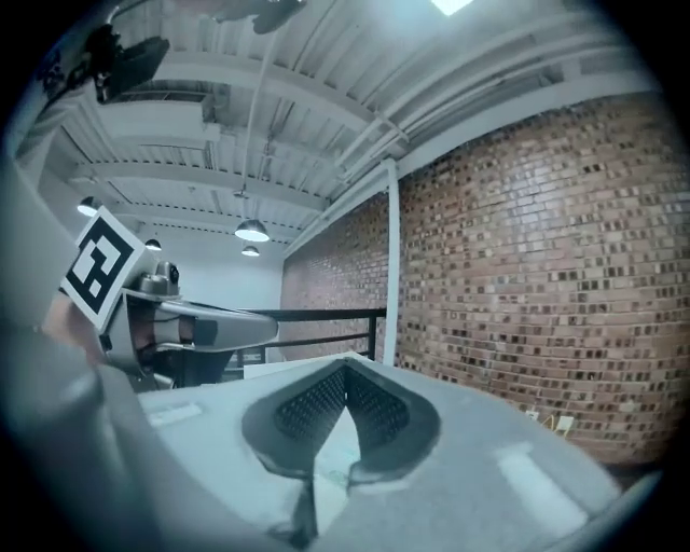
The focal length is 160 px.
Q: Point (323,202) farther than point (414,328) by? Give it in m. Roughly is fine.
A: 1.7 m
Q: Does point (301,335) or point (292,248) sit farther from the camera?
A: point (292,248)
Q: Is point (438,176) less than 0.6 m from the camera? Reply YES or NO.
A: NO
